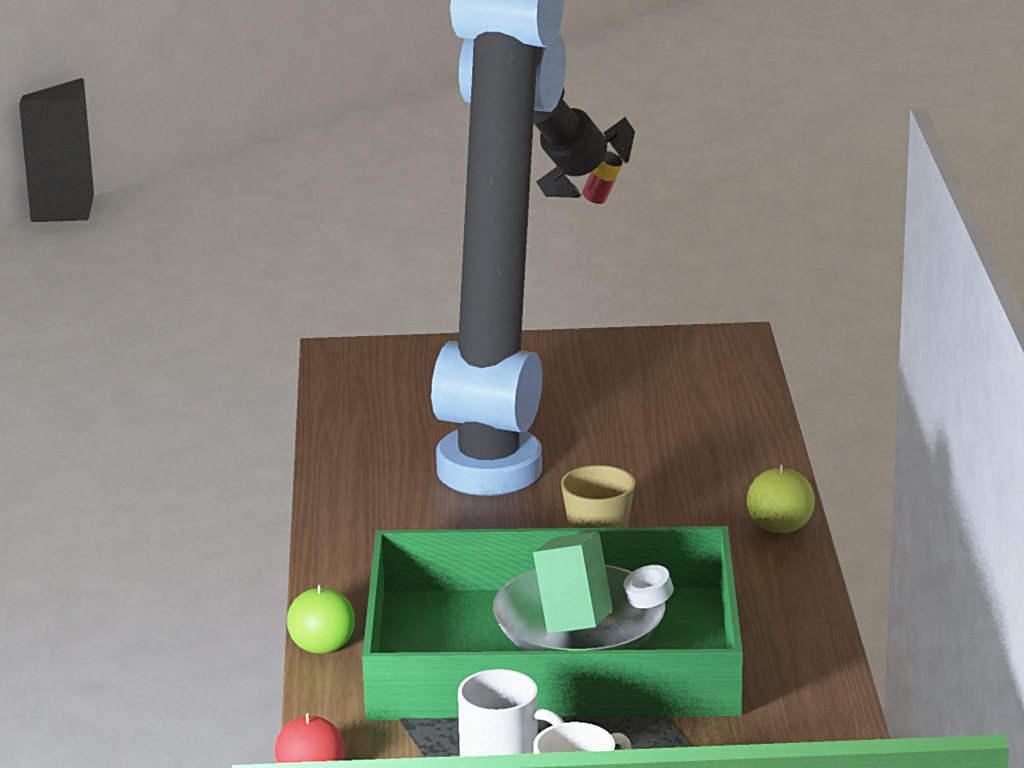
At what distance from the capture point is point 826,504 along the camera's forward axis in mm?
4698

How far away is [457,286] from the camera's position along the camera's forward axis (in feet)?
17.993

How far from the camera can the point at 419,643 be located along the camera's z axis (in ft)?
10.182

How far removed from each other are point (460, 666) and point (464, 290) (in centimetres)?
56.5

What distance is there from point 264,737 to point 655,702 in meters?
1.267

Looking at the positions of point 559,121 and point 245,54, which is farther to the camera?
point 245,54

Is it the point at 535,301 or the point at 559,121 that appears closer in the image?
the point at 559,121

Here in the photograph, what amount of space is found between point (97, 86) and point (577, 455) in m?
2.601

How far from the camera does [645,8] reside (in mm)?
6828

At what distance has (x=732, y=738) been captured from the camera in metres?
2.934

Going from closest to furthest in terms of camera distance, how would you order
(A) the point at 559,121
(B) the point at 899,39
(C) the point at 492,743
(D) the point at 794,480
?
(C) the point at 492,743 < (D) the point at 794,480 < (A) the point at 559,121 < (B) the point at 899,39

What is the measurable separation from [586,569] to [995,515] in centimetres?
50.9

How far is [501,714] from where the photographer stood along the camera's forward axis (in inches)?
110.15

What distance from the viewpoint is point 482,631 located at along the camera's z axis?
312.3cm

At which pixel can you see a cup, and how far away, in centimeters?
(598, 496), 330.0 centimeters

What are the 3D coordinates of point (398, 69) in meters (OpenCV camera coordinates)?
(-0.246, -0.681, 6.364)

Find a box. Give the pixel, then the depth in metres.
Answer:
(573, 582), 3.028 metres

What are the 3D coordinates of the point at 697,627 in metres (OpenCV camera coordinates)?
(0.197, 0.259, 3.122)

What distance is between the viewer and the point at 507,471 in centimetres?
338.7
